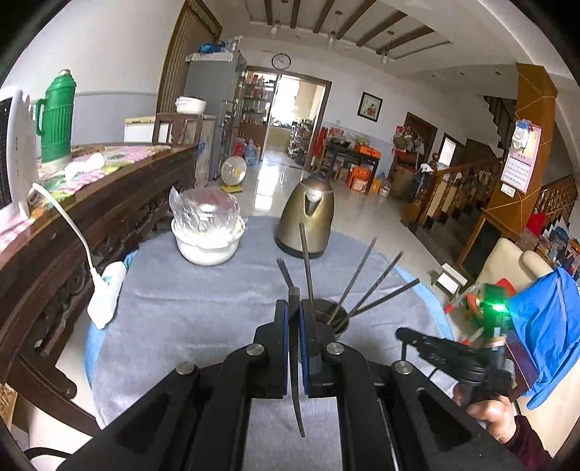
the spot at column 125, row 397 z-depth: 0.21 m
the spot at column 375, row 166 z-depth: 3.76 m
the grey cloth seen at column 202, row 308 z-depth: 0.41 m
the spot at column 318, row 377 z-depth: 0.07 m
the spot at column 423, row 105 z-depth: 3.54 m
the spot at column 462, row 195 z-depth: 2.60 m
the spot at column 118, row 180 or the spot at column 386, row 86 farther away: the spot at column 386, row 86
